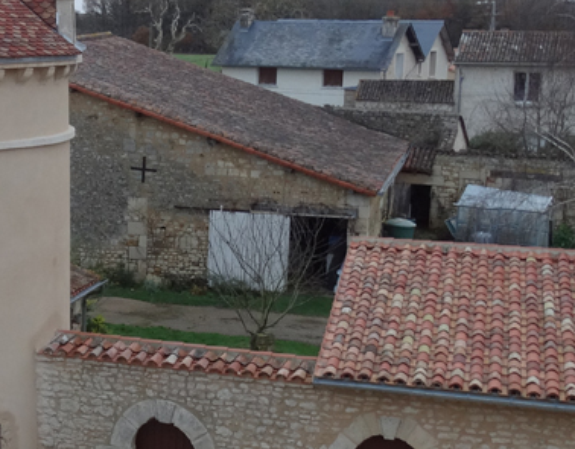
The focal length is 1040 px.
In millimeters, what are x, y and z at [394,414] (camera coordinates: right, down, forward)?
(1222, 2175, 12076)

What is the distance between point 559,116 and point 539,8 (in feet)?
12.8

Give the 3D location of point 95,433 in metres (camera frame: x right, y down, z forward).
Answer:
(-2.48, 2.67, 13.35)

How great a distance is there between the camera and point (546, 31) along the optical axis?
120 feet

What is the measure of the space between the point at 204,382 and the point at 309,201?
1196cm

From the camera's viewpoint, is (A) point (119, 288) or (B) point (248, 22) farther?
(B) point (248, 22)

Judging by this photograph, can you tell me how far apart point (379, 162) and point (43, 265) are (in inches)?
627

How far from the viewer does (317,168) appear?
79.3 ft

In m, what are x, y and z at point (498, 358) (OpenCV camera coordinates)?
(2.36, 1.50, 11.87)

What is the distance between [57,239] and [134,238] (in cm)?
1103

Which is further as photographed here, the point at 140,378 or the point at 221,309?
the point at 221,309

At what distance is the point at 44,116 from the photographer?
13.6 m

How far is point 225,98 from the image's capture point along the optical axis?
101 feet

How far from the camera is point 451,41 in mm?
73534

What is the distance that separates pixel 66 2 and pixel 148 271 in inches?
444

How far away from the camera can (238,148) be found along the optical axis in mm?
24173

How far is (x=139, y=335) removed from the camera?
21.3 m

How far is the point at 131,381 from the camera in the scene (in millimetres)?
13001

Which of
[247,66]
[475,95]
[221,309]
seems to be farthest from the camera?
[247,66]

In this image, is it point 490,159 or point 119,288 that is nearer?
point 119,288

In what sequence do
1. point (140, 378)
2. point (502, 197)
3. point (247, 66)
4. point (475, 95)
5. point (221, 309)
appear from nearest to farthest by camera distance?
point (140, 378)
point (221, 309)
point (502, 197)
point (475, 95)
point (247, 66)

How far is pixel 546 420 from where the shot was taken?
11661 millimetres

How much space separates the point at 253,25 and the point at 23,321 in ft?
132
